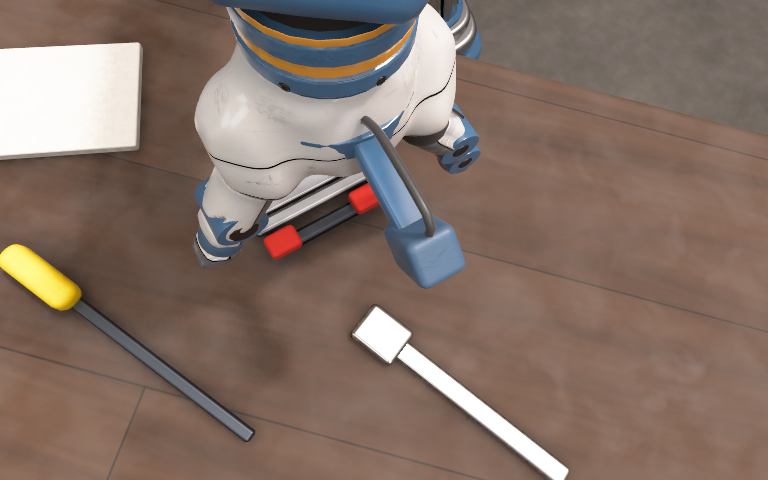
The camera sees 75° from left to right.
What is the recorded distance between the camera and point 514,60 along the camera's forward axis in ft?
4.611

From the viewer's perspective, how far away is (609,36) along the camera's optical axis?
1.459m

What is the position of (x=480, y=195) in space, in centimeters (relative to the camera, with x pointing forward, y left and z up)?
(36.7, -7.0, 3.2)

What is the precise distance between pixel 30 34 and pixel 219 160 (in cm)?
31.8

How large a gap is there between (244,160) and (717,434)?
13.26 inches

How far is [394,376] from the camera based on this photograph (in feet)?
1.051

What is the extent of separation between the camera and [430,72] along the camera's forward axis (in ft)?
0.631

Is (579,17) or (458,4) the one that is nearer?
(458,4)

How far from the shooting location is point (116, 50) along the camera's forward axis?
37.7 centimetres

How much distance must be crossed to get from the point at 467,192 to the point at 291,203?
0.127 metres

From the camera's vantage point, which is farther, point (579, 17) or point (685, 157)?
point (579, 17)

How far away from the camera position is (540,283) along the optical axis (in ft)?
1.142

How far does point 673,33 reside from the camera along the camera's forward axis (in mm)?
1480

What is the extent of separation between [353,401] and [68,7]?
0.374m

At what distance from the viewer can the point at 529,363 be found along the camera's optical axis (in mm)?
329

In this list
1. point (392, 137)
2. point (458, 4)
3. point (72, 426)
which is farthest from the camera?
point (458, 4)

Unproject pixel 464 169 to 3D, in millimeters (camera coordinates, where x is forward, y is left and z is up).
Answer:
(297, -48, 42)

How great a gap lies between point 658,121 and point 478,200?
0.167 meters

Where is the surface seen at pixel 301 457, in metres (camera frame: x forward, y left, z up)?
(0.301, 0.049, -0.130)

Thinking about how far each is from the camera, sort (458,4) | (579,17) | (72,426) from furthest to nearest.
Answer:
(579,17)
(458,4)
(72,426)

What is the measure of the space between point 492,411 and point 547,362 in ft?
0.168

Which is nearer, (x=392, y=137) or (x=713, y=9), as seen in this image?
(x=392, y=137)

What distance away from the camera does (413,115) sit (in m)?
0.199
